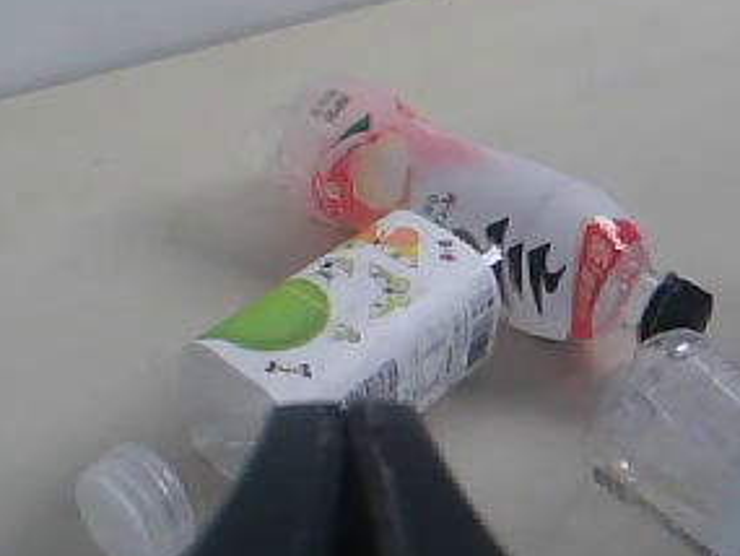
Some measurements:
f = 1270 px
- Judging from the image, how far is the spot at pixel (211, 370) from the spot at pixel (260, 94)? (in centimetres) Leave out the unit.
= 26.7
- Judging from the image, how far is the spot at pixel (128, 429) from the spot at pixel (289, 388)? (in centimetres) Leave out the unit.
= 9.4
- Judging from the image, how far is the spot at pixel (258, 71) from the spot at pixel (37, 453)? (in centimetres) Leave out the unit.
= 28.4
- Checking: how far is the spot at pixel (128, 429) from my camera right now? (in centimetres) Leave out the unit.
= 49.6
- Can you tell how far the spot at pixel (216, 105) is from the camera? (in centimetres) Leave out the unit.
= 67.0
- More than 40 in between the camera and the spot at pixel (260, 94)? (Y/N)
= N
